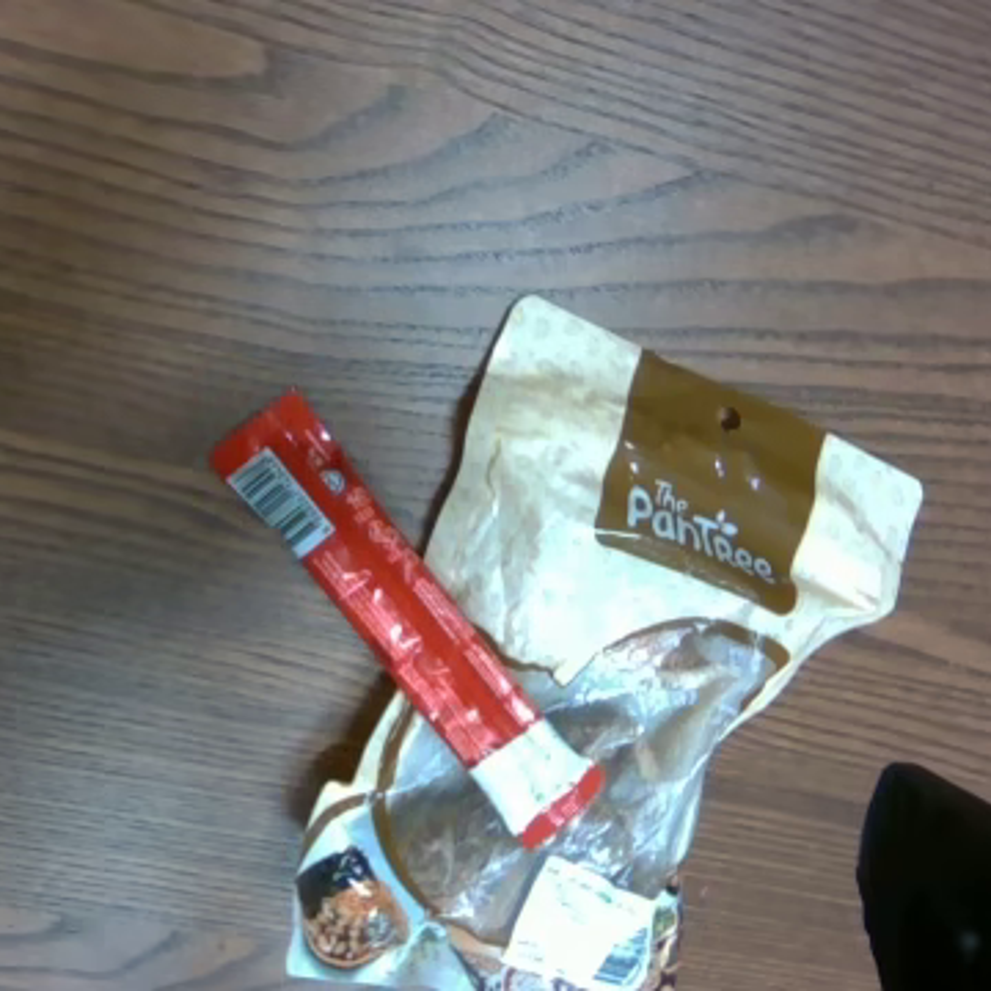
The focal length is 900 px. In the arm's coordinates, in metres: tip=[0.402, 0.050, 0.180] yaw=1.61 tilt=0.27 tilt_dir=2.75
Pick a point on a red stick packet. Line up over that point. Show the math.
Red stick packet: at (279, 463)
Spot straight below the gripper: (301, 485)
Error right in the picture ≈ -0.006 m
Error up in the picture ≈ 0.006 m
Picture right, in the arm's axes = (cos(yaw), sin(yaw)) = (cos(1.61), sin(1.61)) = (-0.039, 0.999)
Picture up, in the arm's axes = (-sin(yaw), cos(yaw)) = (-0.999, -0.039)
Move = error right × picture right + error up × picture up = -0.006 × (-0.039, 0.999) + 0.006 × (-0.999, -0.039) = (-0.006, -0.006) m
New position = tip + move = (0.402, 0.050) + (-0.006, -0.006) = (0.396, 0.044) m
Length of the move = √((-0.006)² + (-0.006)²) = 0.008 m
Lined up before the move (within 0.02 m)? 0.008 < 0.02, so yes
